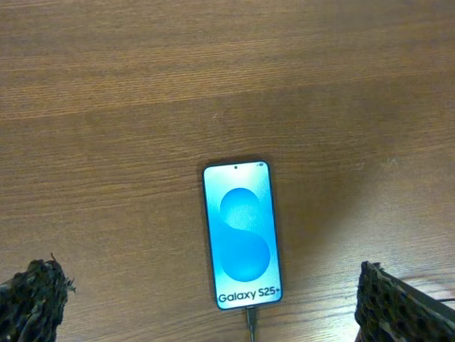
Can you tell me the distance from the gripper's fingers to the phone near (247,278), in centimeters? A rough figure will do. Leave out the unit.
=> 26
